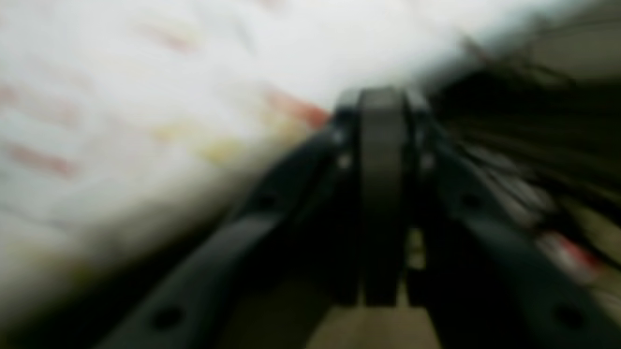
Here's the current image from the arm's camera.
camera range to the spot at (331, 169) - 9.8 centimeters
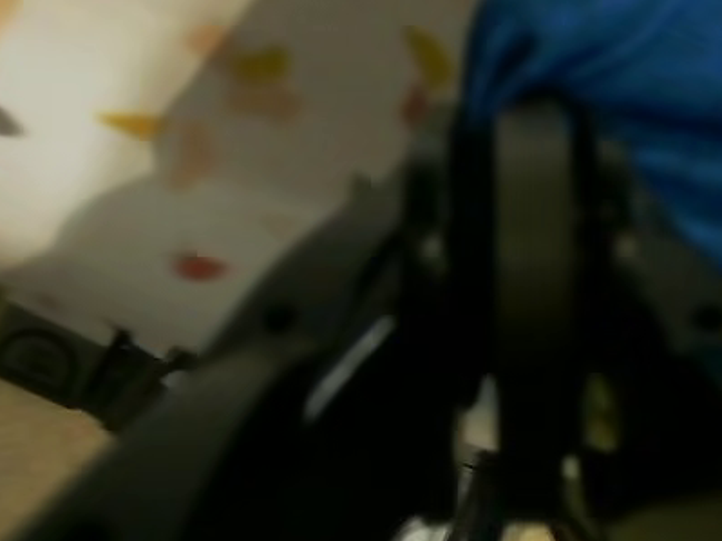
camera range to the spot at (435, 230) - 9.8 centimeters
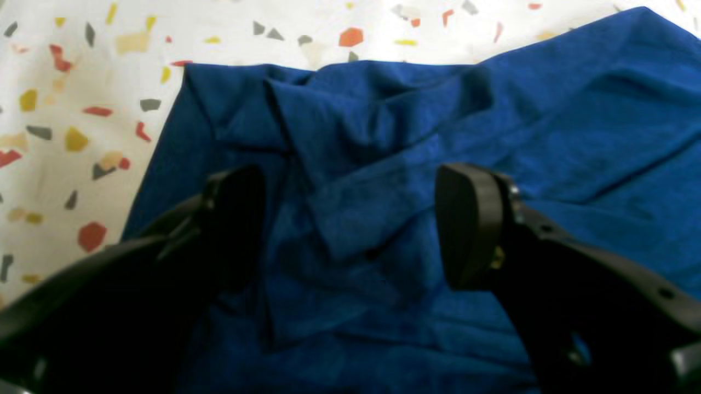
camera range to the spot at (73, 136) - 15.2 centimeters
